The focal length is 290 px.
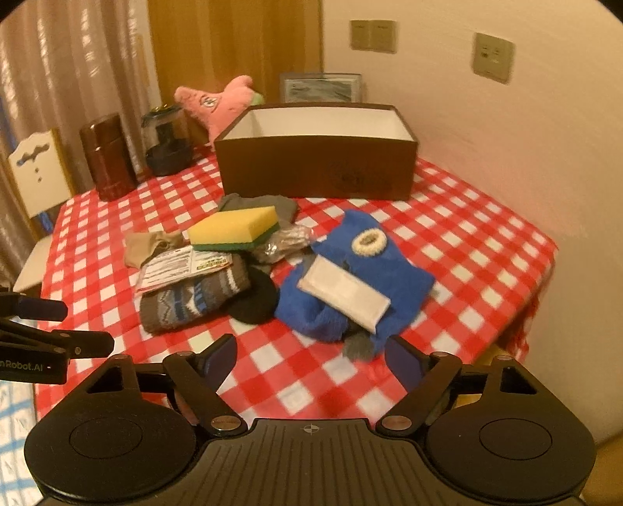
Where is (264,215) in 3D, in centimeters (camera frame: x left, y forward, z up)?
(6.0, 36.5, 6.9)

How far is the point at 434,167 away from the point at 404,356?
608mm

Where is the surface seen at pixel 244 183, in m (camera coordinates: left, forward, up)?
(0.119, 0.496, 0.152)

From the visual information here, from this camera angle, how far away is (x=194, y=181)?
0.583 meters

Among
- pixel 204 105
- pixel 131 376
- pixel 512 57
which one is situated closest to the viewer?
pixel 131 376

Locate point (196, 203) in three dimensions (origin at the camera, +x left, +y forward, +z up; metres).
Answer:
(0.221, 0.518, 0.125)

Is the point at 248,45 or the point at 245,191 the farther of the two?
the point at 248,45

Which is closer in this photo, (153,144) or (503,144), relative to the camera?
(503,144)

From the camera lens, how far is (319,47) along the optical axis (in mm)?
721

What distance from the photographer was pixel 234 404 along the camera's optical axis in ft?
0.840

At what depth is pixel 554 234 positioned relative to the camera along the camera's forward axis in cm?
41.3

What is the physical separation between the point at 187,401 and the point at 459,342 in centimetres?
30.8

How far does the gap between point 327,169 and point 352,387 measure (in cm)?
34.5

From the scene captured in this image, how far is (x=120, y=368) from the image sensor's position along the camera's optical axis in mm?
72

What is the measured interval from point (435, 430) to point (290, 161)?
0.463 m

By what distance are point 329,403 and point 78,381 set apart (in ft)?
1.004

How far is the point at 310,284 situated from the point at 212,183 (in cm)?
39.9

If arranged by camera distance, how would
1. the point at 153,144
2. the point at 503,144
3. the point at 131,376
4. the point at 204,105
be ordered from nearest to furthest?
the point at 131,376 → the point at 503,144 → the point at 153,144 → the point at 204,105

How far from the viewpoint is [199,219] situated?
0.486 m

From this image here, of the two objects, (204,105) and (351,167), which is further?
(204,105)

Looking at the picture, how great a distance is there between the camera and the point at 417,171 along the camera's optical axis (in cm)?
58.2

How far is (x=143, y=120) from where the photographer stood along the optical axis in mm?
525

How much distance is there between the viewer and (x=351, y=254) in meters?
0.381
